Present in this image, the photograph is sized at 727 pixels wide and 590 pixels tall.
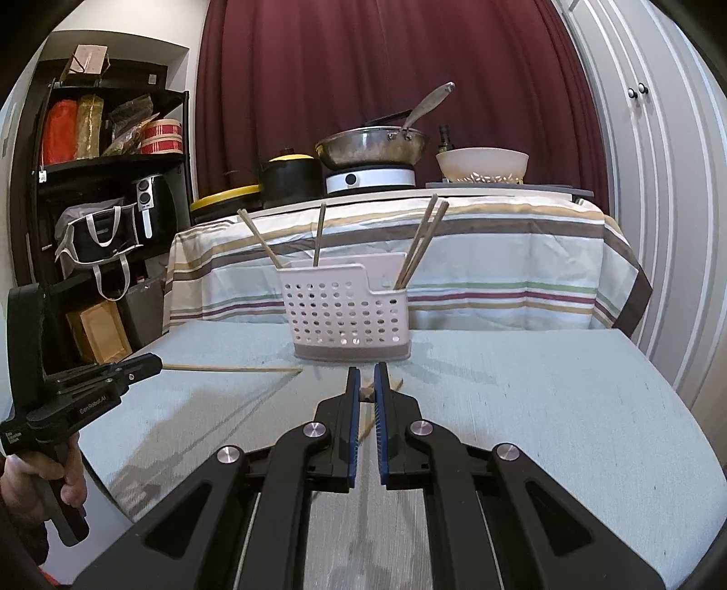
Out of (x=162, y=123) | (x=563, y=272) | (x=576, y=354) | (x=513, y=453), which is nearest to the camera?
(x=513, y=453)

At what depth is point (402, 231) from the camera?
526mm

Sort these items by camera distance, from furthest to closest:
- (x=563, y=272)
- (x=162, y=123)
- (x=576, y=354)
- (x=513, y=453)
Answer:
(x=162, y=123)
(x=563, y=272)
(x=576, y=354)
(x=513, y=453)

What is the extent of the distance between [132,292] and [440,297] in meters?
0.992

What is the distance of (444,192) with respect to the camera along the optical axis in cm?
55.1

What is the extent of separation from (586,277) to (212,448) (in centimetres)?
65.6

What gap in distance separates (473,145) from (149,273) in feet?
4.511

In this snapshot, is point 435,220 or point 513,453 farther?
point 435,220

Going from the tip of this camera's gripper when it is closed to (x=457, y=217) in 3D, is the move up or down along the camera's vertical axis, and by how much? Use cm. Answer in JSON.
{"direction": "up", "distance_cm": 20.4}

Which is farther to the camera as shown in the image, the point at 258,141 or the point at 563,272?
the point at 258,141

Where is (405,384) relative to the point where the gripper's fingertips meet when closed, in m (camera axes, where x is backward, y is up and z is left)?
(-0.209, -0.062, -0.049)

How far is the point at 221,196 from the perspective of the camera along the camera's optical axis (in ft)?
2.524

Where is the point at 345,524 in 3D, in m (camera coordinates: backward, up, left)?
(-0.167, -0.170, 0.016)

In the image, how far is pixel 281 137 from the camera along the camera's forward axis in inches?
40.23

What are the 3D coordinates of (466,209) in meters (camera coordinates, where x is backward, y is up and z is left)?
(-0.477, 0.183, -0.190)

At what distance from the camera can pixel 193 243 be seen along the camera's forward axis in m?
0.762

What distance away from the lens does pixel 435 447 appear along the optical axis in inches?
2.68

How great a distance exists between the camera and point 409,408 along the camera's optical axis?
9.0 centimetres

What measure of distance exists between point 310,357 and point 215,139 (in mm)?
1248

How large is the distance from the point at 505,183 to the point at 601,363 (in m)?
0.429

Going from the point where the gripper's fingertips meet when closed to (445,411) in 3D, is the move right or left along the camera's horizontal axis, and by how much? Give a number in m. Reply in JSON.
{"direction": "right", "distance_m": 0.086}

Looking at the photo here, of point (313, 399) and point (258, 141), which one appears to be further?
point (258, 141)

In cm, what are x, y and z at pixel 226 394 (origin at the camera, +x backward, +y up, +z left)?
(-34.1, -12.4, 19.5)

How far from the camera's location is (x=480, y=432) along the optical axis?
0.241 m

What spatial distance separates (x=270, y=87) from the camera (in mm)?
919

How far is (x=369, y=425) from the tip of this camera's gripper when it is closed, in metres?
0.171

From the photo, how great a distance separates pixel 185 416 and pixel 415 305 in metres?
0.467
